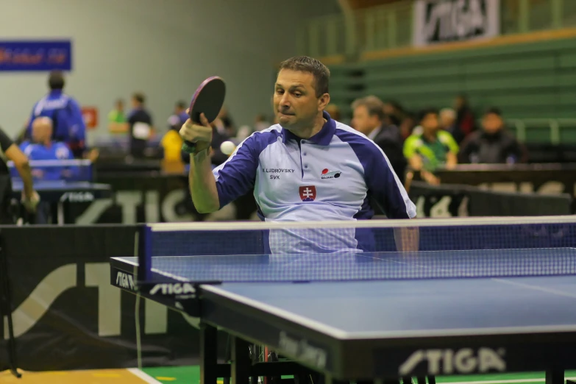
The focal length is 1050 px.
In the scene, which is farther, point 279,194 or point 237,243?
point 237,243

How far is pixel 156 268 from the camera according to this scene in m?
3.46

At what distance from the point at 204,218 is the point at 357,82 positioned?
486 inches

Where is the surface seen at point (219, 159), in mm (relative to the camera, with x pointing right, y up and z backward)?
(-969, 464, -14906)

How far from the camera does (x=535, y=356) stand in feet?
7.73

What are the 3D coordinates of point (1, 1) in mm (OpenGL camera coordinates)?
(-7234, 4825, -26609)

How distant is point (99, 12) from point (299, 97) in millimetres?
24264

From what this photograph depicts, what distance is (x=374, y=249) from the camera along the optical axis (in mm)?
4250

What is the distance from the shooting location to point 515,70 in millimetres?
19234

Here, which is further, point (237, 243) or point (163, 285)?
point (237, 243)

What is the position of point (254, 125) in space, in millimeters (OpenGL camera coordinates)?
(-941, 1852, -29281)

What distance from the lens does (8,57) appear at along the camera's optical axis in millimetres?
22844

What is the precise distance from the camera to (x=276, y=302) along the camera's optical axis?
278cm

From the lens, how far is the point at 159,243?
4895 mm

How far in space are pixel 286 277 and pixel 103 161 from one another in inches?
682

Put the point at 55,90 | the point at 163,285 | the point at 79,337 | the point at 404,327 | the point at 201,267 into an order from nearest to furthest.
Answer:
the point at 404,327, the point at 163,285, the point at 201,267, the point at 79,337, the point at 55,90

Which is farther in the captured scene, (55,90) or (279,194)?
(55,90)

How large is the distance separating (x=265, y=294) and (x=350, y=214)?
3.89 feet

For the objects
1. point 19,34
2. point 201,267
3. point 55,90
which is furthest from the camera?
point 19,34

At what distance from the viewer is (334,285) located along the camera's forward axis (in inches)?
127

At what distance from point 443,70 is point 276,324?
1921 centimetres

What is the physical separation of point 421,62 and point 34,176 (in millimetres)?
13093

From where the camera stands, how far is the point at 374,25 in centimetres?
2380
